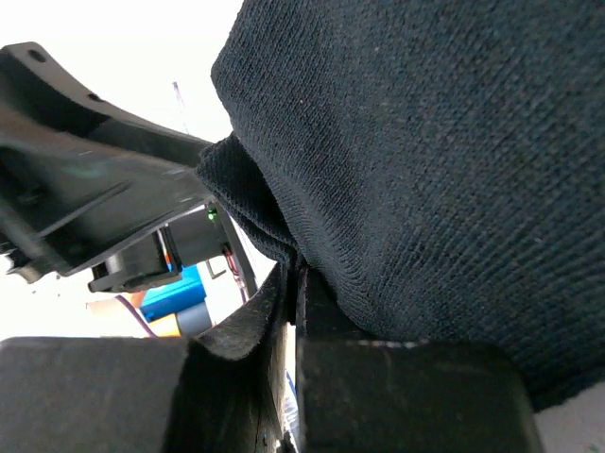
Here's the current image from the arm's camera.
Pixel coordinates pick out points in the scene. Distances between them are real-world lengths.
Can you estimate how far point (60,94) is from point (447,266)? 20.1 cm
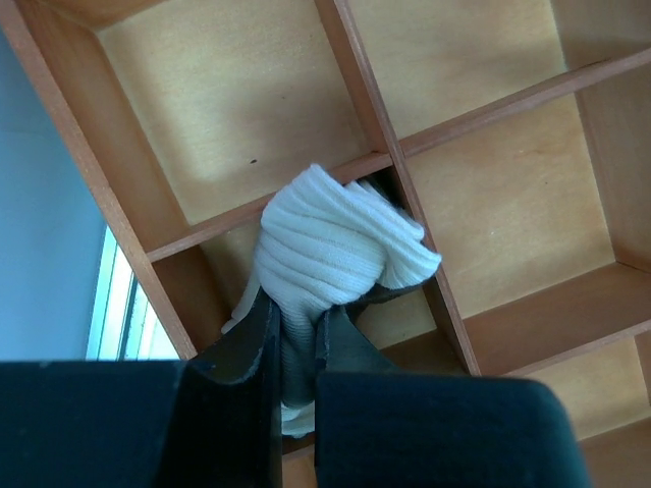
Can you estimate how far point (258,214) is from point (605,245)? 15.9 cm
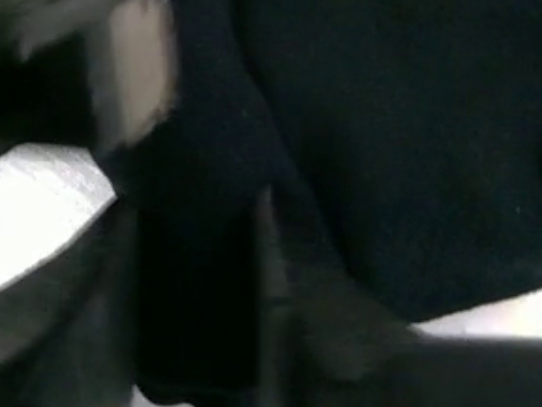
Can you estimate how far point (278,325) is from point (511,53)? 8.7 cm
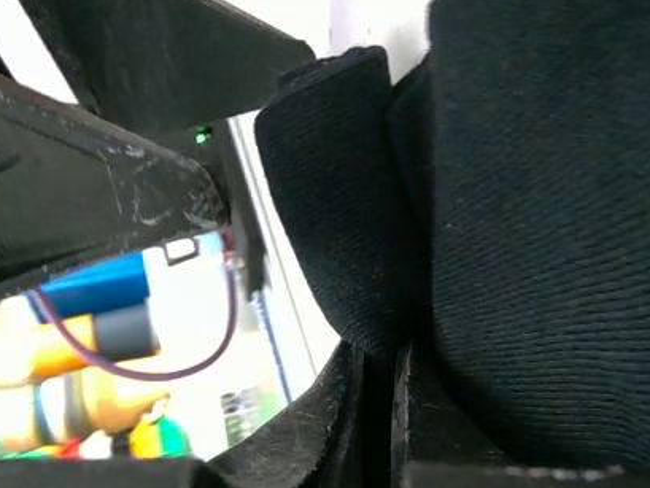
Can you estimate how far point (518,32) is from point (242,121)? 30.2 cm
